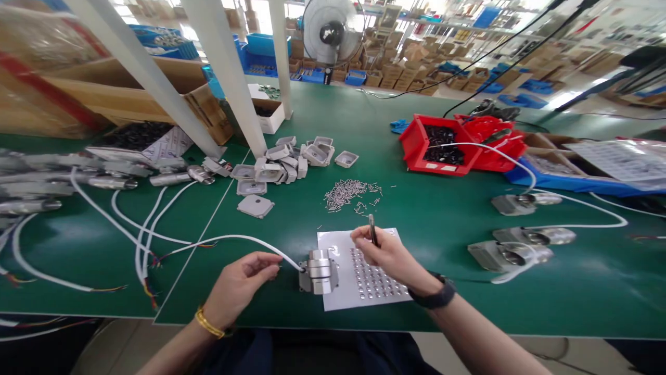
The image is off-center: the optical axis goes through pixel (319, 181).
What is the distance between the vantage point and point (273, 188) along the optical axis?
0.429 meters

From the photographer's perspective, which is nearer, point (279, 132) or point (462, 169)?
point (462, 169)

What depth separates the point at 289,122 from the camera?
2.115 feet

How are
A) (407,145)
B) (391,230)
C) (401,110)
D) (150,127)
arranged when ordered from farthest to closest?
1. (401,110)
2. (407,145)
3. (150,127)
4. (391,230)

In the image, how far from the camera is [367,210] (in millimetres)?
405

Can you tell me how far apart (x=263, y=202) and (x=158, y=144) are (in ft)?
1.060

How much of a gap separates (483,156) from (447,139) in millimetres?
125

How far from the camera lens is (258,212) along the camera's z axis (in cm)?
35.4

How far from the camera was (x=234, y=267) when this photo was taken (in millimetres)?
236

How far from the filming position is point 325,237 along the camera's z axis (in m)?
0.347

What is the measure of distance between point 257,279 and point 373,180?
0.394 m

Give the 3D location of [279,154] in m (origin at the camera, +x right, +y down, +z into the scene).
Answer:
(-0.097, -0.086, 0.392)

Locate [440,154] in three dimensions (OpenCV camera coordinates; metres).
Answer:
(0.366, -0.106, 0.490)

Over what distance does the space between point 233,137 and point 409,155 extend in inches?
22.59

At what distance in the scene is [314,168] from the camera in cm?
49.3

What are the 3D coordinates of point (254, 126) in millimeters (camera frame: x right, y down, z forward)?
(-141, -157, 348)

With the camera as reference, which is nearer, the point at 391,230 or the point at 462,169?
the point at 391,230

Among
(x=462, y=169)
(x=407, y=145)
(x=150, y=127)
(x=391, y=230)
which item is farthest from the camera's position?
(x=407, y=145)

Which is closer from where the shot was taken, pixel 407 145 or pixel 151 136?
pixel 151 136

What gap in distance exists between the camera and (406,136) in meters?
0.579

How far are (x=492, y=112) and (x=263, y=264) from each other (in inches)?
47.90

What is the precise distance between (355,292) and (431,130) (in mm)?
627

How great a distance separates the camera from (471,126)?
514 millimetres
